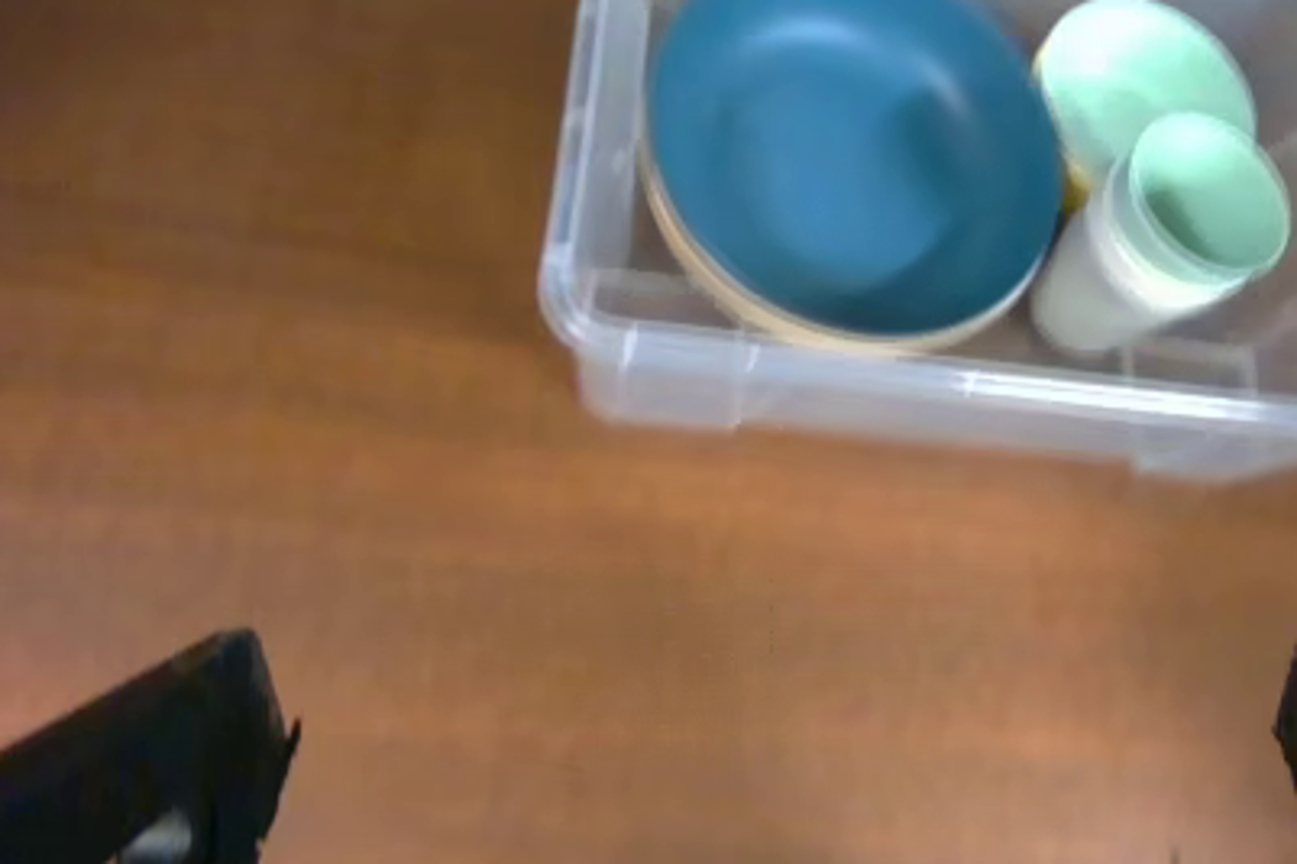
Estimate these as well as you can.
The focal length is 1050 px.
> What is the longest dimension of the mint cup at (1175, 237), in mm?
127 mm.
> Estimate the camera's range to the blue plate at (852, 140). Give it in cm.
53.6 cm.
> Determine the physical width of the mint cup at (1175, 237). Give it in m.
0.068 m.
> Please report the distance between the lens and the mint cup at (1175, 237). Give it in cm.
47.5 cm.
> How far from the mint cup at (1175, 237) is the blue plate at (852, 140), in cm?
16.5 cm.
